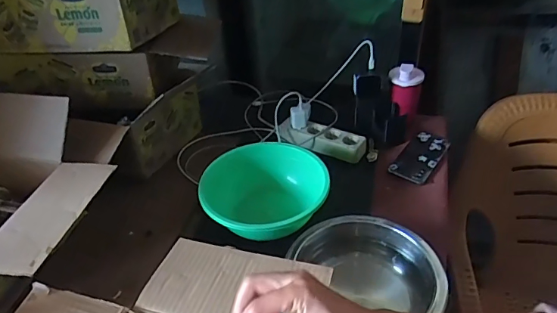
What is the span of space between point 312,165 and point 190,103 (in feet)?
1.152

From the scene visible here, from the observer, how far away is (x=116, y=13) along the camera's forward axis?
0.756m

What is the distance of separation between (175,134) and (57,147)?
26.0 centimetres

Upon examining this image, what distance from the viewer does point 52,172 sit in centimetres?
73.7

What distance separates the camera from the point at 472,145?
1.111 meters

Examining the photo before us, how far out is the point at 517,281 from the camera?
3.753 ft

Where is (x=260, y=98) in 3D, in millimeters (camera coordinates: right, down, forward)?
(-47, -153, 1135)

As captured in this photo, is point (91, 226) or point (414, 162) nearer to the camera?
point (91, 226)

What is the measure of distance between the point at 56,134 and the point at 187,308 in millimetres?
431

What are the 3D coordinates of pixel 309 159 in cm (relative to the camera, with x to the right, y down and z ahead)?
(6.0, 0.6, 81.5)

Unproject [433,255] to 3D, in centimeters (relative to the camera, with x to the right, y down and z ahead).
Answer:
(23.1, 14.9, 64.0)

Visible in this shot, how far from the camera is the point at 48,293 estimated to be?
0.531 m

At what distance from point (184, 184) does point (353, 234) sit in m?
0.375

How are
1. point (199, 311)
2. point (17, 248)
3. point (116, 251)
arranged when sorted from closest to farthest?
point (199, 311), point (17, 248), point (116, 251)

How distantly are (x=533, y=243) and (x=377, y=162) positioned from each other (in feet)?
1.845

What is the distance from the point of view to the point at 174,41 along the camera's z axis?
36.71 inches

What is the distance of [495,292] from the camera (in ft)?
3.766

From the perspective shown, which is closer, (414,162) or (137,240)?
(137,240)

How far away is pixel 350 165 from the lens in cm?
92.0

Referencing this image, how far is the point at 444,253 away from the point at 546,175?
0.526m

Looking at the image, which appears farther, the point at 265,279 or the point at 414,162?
the point at 414,162

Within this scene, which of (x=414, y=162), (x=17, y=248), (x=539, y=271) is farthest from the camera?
(x=539, y=271)

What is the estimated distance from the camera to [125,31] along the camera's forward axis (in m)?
0.772
